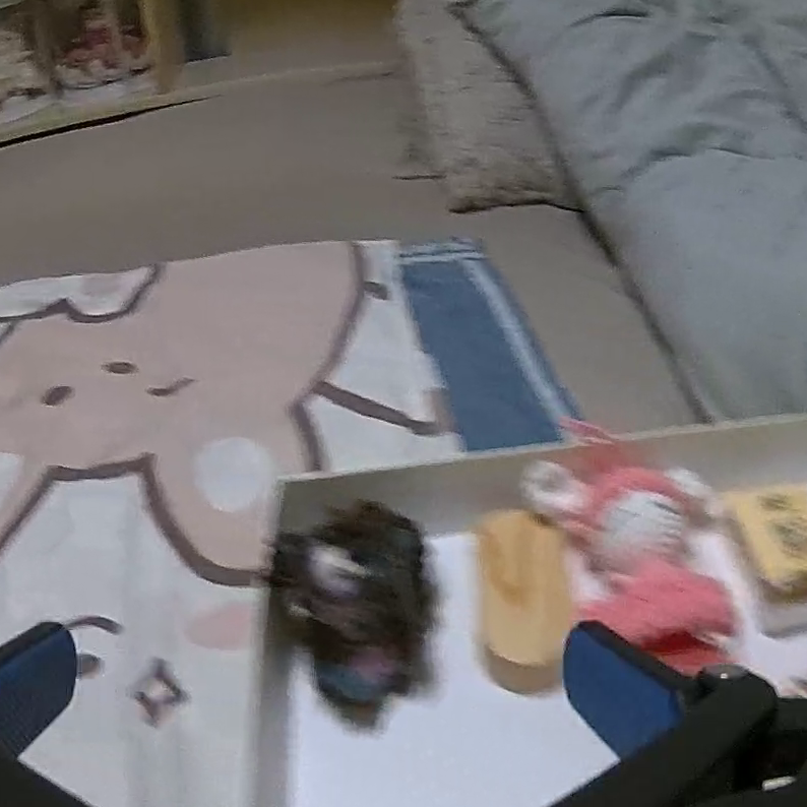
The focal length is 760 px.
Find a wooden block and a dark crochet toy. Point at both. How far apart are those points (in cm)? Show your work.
Wooden block: at (526, 609), depth: about 31.9 cm
Dark crochet toy: at (352, 586), depth: about 29.7 cm
Offset across the image: about 7.9 cm
Depth offset = 31.9 - 29.7 = 2.2 cm
Total distance = sqrt(offset across the image^2 + depth offset^2) = sqrt(7.9^2 + 2.2^2) = 8.2 cm
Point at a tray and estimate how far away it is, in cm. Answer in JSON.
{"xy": [464, 751], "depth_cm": 29.3}
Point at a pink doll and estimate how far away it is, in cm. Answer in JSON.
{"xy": [628, 517], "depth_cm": 31.9}
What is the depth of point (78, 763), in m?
0.31
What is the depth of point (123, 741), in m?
0.32
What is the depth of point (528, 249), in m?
0.66
